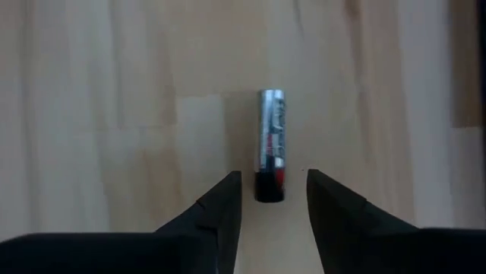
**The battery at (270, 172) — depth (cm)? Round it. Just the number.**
11

